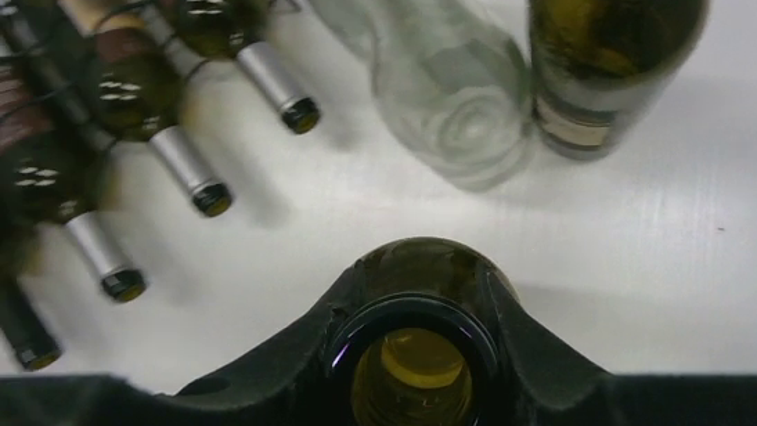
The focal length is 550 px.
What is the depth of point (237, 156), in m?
0.450
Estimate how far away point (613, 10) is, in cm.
19.7
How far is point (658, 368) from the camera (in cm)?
38.3
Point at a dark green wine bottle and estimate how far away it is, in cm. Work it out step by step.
Position in the image: (130, 87)
Edge pixels: (78, 87), (149, 34)
Size in pixels = sqrt((149 - 78)^2 + (87 - 34)^2) = 89 px
Physical size ≈ 6.4 cm
Distance = focal length * physical size / size in pixels = 550 * 6.4 / 89 = 39.6 cm
